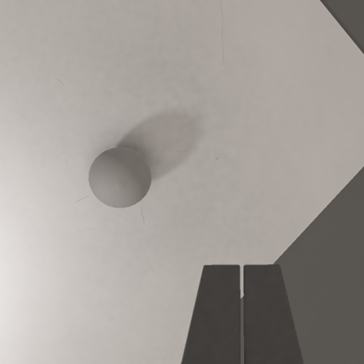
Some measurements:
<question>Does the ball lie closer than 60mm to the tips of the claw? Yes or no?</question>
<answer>No</answer>
